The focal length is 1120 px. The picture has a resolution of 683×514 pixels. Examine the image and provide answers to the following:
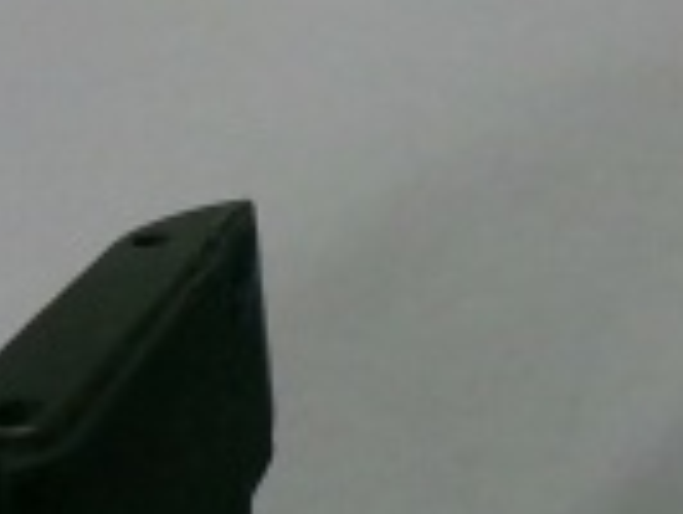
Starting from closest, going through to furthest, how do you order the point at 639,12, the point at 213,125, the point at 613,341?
1. the point at 613,341
2. the point at 639,12
3. the point at 213,125

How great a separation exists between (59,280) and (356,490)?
6.5 centimetres

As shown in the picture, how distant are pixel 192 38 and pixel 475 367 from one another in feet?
0.282

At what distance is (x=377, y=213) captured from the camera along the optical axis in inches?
6.97

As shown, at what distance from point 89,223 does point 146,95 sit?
0.026 metres

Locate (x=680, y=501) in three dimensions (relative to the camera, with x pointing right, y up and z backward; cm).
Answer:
(4.4, -3.2, -14.1)

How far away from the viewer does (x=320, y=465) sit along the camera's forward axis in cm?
16.1

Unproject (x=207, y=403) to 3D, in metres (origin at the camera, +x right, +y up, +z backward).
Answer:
(-0.009, -0.011, -0.088)

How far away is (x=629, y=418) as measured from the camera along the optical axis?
0.485 ft

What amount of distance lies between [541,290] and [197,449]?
0.085 metres

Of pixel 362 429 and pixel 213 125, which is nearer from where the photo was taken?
pixel 362 429

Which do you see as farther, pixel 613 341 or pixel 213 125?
pixel 213 125

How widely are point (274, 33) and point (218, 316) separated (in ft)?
0.394

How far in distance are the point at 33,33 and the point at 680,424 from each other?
0.142 meters

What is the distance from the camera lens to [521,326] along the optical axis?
0.160m

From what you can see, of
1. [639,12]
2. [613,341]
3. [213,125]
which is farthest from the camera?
[213,125]

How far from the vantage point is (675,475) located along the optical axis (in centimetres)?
14.2

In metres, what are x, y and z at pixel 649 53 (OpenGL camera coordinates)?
(0.049, 0.032, -0.172)

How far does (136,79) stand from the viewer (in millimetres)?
208

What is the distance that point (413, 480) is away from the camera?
15.6cm

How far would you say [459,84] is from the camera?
0.599ft

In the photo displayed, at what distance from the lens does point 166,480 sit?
0.082 m
